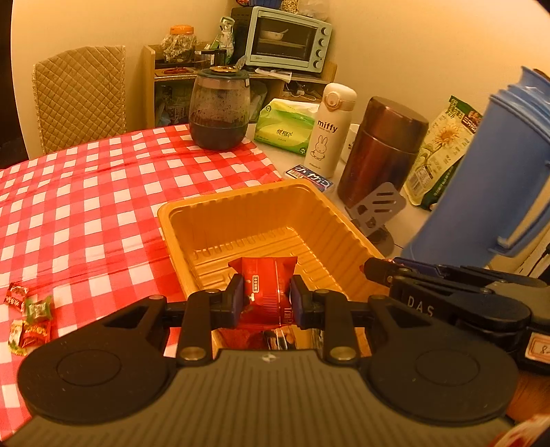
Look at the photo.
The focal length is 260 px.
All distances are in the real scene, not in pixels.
- how far away is the spot at pixel <353, 96> from the spot at pixel <309, 218>
A rough figure will do. Answer in a sentence.
- It's about 9 in.
- What distance separates the spot at pixel <309, 218> from the camera? A rough figure will do. Tell me briefly.
- Roughly 14 in from the viewpoint.
- I want the one farther from the camera, the spot at pixel <353, 96> or the spot at pixel <179, 205>. Tell me briefly.
- Farther: the spot at pixel <353, 96>
